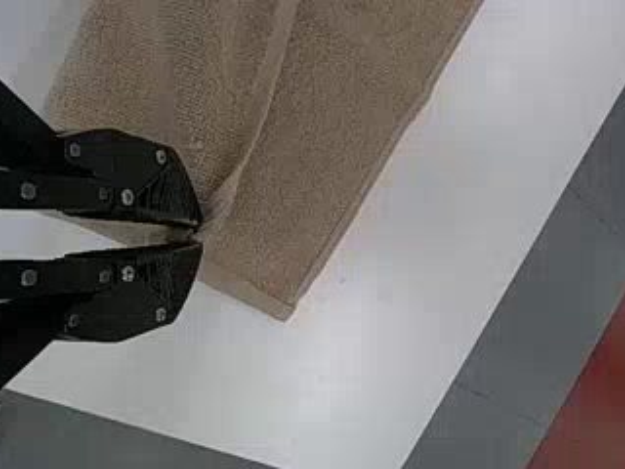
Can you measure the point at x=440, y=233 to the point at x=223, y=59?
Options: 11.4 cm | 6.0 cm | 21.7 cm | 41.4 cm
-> 21.7 cm
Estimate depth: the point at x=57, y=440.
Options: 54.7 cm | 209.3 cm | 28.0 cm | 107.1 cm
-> 107.1 cm
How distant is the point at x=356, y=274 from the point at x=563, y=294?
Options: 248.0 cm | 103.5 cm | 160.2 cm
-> 160.2 cm
